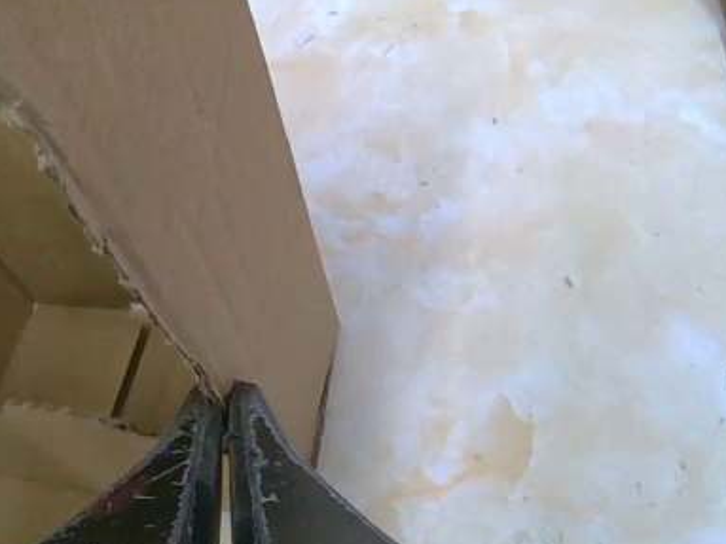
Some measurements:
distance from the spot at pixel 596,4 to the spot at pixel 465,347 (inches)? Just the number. 4.6
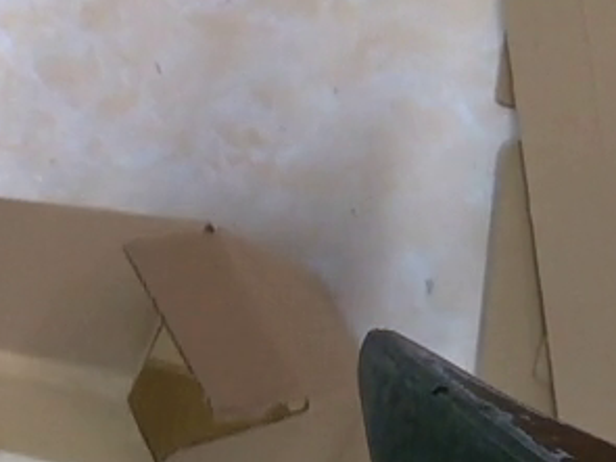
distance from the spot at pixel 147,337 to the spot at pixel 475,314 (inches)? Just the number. 8.8
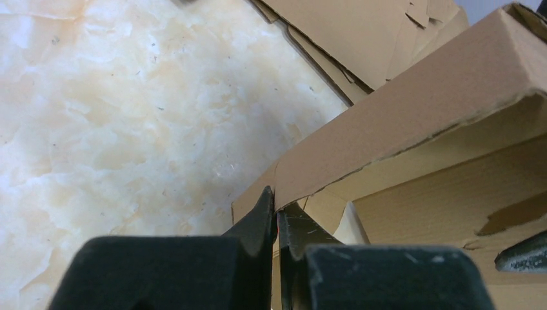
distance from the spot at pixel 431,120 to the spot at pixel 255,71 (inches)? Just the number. 8.6
